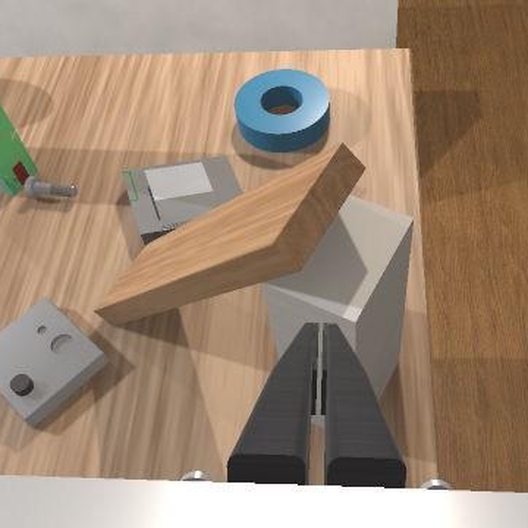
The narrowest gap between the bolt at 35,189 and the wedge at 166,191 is 3.4 cm.
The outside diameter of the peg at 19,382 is 1.1 cm.
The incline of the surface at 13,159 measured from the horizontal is 90 deg.
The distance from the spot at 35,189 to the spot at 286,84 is 19.8 cm.
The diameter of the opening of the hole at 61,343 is 1.3 cm.
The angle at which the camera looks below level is 54 deg.
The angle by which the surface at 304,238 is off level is 44 deg.
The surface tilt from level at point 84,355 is 1 deg.
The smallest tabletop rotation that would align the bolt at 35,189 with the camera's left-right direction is 14 deg.
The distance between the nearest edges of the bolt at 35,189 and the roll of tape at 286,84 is 12.5 cm.
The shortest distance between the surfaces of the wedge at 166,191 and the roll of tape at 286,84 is 1.9 cm.
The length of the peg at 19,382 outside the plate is 0.6 cm.
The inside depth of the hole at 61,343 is 0.3 cm.
